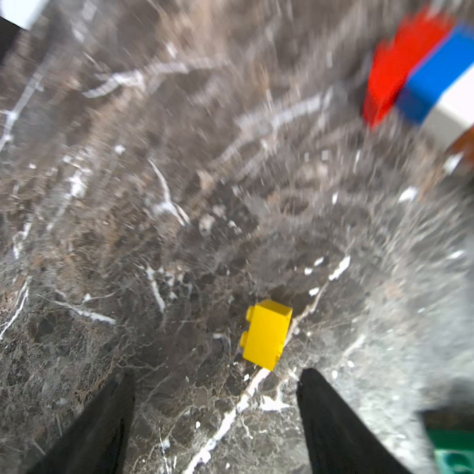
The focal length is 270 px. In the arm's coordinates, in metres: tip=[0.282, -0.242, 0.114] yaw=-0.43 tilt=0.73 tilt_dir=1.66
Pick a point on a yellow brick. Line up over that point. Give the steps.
Yellow brick: at (266, 334)
Where the gripper would land: (260, 335)
Error right in the picture ≈ 0.003 m
Error up in the picture ≈ 0.001 m
Picture right, in the arm's axes = (cos(yaw), sin(yaw)) = (cos(-0.43), sin(-0.43)) = (0.909, -0.417)
Picture up, in the arm's axes = (-sin(yaw), cos(yaw)) = (0.417, 0.909)
Move = error right × picture right + error up × picture up = 0.003 × (0.909, -0.417) + 0.001 × (0.417, 0.909) = (0.003, 0.000) m
New position = tip + move = (0.282, -0.242) + (0.003, 0.000) = (0.285, -0.242) m
Distance to move = √(0.003² + 0.000²) = 0.003 m
Already lined up (within 0.02 m)? 0.003 < 0.02, so yes
